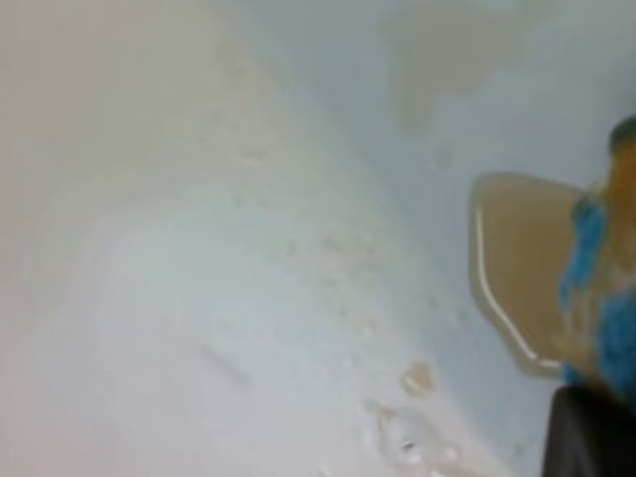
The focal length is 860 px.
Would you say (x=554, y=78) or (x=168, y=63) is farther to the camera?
(x=168, y=63)

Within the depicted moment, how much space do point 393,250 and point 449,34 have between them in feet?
0.123

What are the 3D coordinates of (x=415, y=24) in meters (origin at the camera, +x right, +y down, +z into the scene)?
(0.015, -0.034, 0.139)

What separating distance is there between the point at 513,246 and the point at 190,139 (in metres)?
0.067

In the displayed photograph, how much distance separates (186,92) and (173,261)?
36 mm

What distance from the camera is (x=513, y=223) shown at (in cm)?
13.7

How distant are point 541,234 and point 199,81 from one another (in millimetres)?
71

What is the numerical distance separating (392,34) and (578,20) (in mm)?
30

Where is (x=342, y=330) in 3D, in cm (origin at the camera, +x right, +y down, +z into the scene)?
(0.5, 1.7, 16.1)

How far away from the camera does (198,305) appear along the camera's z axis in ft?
0.587

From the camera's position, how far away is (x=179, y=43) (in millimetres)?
165

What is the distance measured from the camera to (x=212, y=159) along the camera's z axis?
0.167 m

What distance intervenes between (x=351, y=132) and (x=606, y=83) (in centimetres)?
4.3

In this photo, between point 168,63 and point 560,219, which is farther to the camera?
point 168,63

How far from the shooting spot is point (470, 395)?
0.490 feet

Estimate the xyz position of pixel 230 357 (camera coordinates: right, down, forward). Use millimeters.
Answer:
(-18, 24, 177)

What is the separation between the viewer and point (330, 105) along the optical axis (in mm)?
150

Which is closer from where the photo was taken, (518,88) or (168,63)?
(518,88)

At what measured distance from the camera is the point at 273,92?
0.512 ft

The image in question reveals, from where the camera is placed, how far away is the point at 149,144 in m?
0.175

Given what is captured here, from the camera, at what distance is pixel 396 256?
0.151 meters
